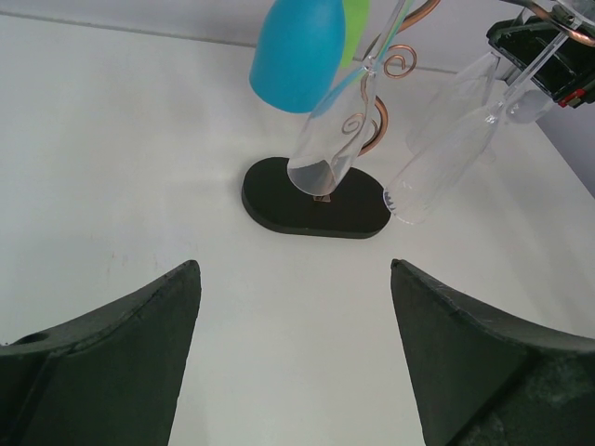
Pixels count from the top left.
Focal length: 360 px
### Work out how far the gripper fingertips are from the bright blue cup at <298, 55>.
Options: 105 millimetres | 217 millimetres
217 millimetres

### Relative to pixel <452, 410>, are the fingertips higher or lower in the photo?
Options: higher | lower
higher

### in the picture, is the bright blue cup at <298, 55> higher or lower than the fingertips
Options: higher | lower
higher

